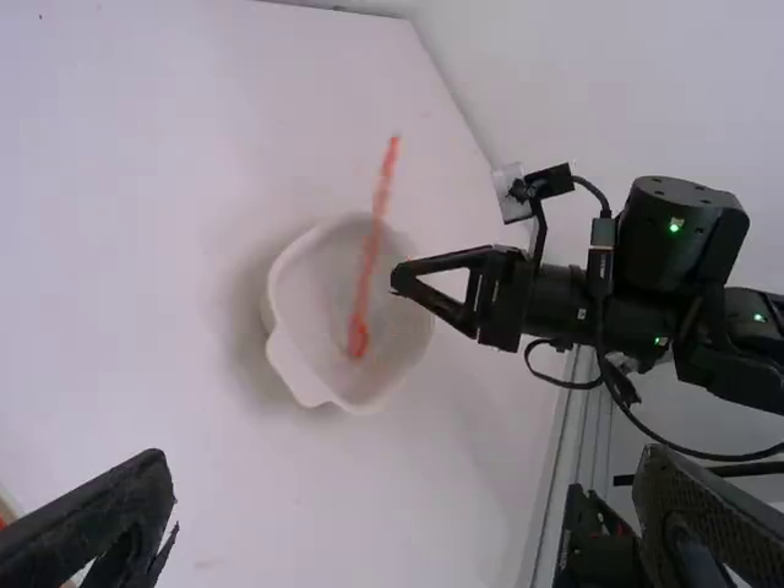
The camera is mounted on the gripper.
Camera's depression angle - 35 deg
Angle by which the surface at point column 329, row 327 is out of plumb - 90 deg
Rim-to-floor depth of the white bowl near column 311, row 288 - 4.0 centimetres
